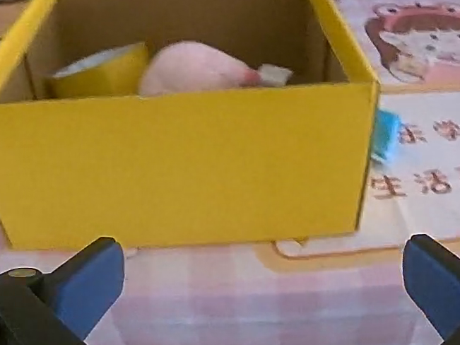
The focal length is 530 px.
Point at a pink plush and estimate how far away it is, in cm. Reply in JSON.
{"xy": [179, 67], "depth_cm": 36.9}
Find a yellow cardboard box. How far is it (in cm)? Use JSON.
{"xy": [242, 163], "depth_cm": 29.5}
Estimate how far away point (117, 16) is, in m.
0.455
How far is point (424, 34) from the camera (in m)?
0.605
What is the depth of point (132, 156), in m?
0.286
